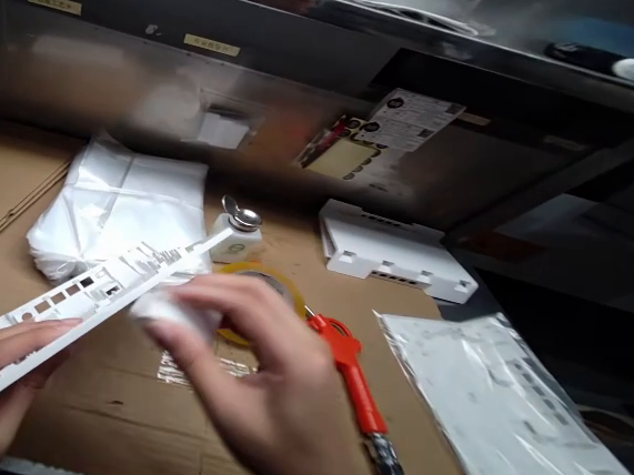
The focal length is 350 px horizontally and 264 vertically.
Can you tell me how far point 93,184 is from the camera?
1.341ft

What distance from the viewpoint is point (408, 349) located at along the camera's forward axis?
56.3 cm

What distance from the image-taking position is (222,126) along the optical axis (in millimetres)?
501

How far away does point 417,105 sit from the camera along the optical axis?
1.732 ft

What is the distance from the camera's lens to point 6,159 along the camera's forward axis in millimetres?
381

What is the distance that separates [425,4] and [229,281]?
1.555ft

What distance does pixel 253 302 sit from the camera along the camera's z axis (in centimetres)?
19.0

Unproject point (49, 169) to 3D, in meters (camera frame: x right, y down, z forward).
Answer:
(-0.382, -0.122, 0.411)

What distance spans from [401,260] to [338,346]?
233 millimetres

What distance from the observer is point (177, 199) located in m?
0.489

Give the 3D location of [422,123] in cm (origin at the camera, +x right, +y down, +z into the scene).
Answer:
(14.3, -21.4, 55.4)

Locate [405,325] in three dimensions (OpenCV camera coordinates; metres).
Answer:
(0.102, 0.149, 0.595)

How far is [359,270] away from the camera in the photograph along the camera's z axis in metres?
0.624

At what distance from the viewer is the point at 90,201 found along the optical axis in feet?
1.283

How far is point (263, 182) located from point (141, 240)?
12.11 inches

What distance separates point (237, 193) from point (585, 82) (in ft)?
1.461

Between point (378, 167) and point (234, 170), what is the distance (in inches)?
9.23
